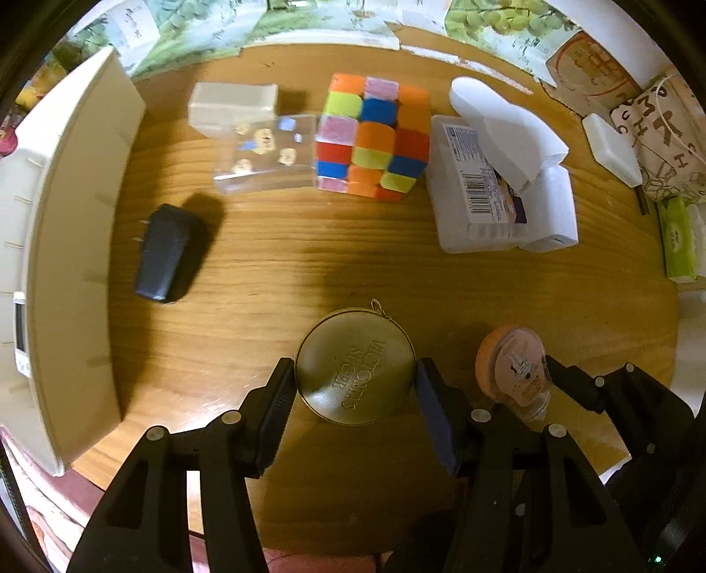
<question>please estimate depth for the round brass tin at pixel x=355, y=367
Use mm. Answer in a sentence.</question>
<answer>The round brass tin at pixel x=355, y=367 is at a depth of 108 mm.</answer>
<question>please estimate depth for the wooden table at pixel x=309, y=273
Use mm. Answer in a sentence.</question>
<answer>The wooden table at pixel x=309, y=273 is at a depth of 157 mm.</answer>
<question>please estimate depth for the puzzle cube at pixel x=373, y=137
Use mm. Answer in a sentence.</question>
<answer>The puzzle cube at pixel x=373, y=137 is at a depth of 110 mm.</answer>
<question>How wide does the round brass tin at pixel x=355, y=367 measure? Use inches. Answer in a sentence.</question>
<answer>To fit around the round brass tin at pixel x=355, y=367, the fingers should spread 2.1 in.</answer>
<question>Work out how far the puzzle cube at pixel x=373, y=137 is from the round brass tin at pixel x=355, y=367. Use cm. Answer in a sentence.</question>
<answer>The distance from the puzzle cube at pixel x=373, y=137 to the round brass tin at pixel x=355, y=367 is 10.3 cm.</answer>
